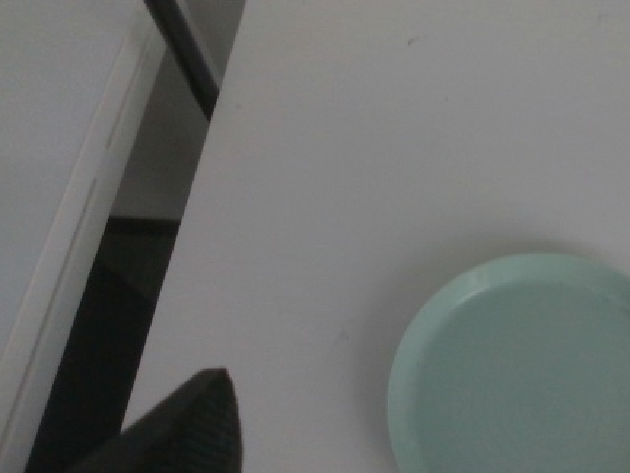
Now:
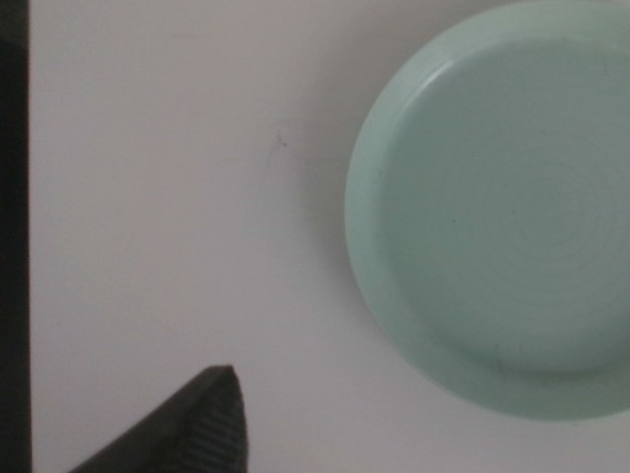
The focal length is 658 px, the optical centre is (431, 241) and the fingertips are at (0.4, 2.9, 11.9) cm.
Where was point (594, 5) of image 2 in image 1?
[582, 260]
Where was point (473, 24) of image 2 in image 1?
[496, 264]
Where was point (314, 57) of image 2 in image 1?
[378, 278]
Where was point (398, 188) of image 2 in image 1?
[430, 377]
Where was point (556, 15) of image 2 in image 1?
[555, 265]
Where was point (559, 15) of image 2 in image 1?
[557, 265]
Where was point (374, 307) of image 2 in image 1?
[403, 467]
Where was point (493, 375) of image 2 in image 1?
out of view
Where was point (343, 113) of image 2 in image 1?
[394, 318]
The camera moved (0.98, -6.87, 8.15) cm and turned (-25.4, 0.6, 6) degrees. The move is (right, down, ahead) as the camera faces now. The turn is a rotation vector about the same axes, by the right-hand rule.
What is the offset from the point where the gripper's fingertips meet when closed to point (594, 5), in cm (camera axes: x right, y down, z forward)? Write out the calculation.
In image 1: (582, 260)
Lens distortion: small
Without the rotation = (582, 260) rotated by (25.4, -0.6, -6) degrees = (574, -66)
Shift in y = -66 - 5 = -71 px
Pixels from centre = -66 - 241 = -307 px
Depth = (focal length * move down - pixels from centre * move ahead) / shift = (658 * (-6.87) - (-307) * 8.15) / (-71) = (-4520.46 - (-2502.05)) / (-71) = -2018.41 / (-71) = 28.4 cm
Right of the camera = (x - centre x) * depth / focal length = (594 - 431) * 28.4 / 658 = 7.0 cm
Down from the camera = (y - centre y) * depth / focal length = (5 - 241) * 28.4 / 658 = -10.2 cm
Offset = (right, down, depth) - fingertips = (7.0, -10.2, 28.4) - (0.4, 2.9, 11.9) = (6.6, -13.1, 16.5) cm
Would the fingertips close on that exact spot? no
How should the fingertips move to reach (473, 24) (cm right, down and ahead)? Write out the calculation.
In image 1: (496, 264)
Lens distortion: small
Without the rotation = (496, 264) rotated by (25.4, -0.6, -6) degrees = (480, -51)
Shift in y = -51 - 24 = -75 px
Pixels from centre = -51 - 241 = -292 px
Depth = (focal length * move down - pixels from centre * move ahead) / shift = (658 * (-6.87) - (-292) * 8.15) / (-75) = (-4520.46 - (-2379.8)) / (-75) = -2140.66 / (-75) = 28.5 cm
Right of the camera = (x - centre x) * depth / focal length = (473 - 431) * 28.5 / 658 = 1.8 cm
Down from the camera = (y - centre y) * depth / focal length = (24 - 241) * 28.5 / 658 = -9.4 cm
Offset = (right, down, depth) - fingertips = (1.8, -9.4, 28.5) - (0.4, 2.9, 11.9) = (1.4, -12.3, 16.6) cm
Would the fingertips close on that exact spot? no
